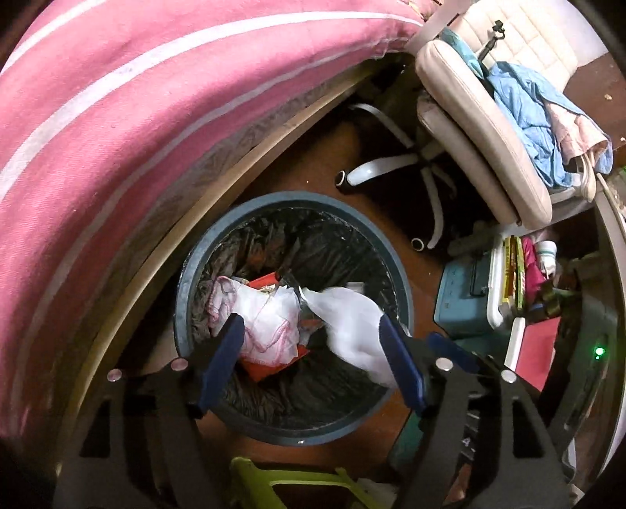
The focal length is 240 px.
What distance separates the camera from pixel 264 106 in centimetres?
19.9

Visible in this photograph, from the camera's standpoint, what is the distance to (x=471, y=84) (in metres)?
0.269

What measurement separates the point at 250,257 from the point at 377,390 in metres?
0.236

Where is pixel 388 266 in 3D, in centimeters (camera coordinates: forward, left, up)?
(29.6, -9.9, -1.3)

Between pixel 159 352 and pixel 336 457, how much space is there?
1.669ft

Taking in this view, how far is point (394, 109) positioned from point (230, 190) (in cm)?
81.6

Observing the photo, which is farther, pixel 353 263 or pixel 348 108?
pixel 348 108

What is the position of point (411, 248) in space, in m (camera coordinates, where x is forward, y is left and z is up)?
(0.745, -0.331, 0.025)

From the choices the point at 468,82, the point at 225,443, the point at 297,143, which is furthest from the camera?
the point at 297,143

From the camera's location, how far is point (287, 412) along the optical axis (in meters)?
0.236

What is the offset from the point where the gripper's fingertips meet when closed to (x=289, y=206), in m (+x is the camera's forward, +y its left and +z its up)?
(0.122, 0.022, 0.087)

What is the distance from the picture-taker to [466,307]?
0.612 metres

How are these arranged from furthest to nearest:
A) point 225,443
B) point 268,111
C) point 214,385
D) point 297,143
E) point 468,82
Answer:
point 297,143 > point 225,443 > point 468,82 > point 268,111 > point 214,385

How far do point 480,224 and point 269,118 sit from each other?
0.850 m

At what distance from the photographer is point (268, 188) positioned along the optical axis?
57.9 cm

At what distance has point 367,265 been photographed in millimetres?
315

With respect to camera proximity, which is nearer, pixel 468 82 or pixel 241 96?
pixel 241 96

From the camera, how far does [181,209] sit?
0.219 m

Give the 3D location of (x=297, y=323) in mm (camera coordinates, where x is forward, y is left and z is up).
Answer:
(389, 21, -113)

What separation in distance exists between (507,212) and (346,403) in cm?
51.6

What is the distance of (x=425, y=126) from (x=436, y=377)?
18.11 inches

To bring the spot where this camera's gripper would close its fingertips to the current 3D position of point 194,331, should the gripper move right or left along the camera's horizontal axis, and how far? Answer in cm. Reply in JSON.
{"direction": "left", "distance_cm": 10.0}

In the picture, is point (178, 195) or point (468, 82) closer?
point (178, 195)

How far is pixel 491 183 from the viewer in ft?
1.254

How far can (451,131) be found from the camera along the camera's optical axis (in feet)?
1.148

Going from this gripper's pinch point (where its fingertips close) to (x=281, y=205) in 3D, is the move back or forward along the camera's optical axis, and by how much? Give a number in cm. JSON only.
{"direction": "forward", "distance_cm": 11.4}

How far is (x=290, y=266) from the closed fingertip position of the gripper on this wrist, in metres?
0.260
